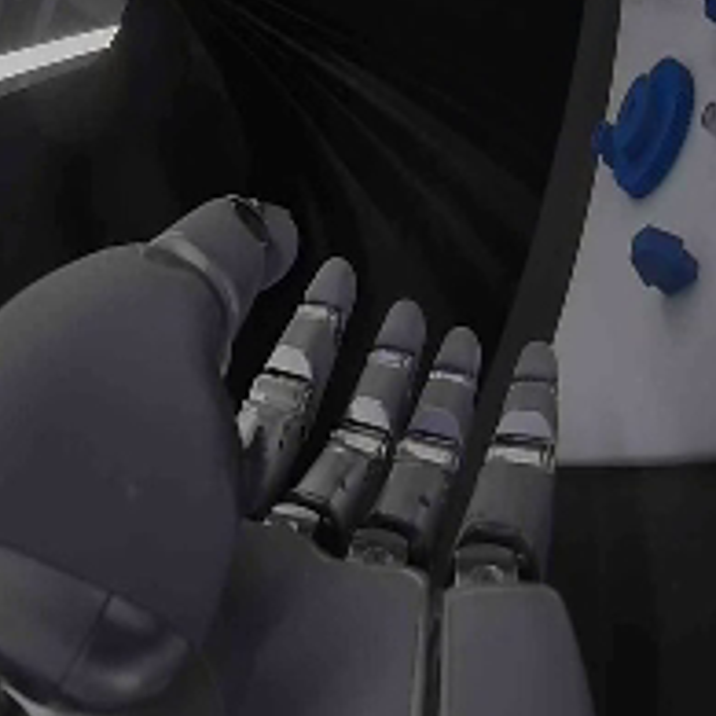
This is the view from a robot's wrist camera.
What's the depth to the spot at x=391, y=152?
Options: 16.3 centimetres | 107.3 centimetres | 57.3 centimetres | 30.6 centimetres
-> 107.3 centimetres
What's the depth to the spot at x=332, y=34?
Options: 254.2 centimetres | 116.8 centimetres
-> 116.8 centimetres
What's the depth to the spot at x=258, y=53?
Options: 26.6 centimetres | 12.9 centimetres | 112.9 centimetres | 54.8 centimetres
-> 112.9 centimetres
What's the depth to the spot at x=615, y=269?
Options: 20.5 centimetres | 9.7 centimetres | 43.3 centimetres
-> 20.5 centimetres
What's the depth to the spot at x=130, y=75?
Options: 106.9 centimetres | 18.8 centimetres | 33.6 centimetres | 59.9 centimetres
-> 106.9 centimetres
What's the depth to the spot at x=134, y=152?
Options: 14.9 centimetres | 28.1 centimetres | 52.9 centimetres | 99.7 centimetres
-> 99.7 centimetres
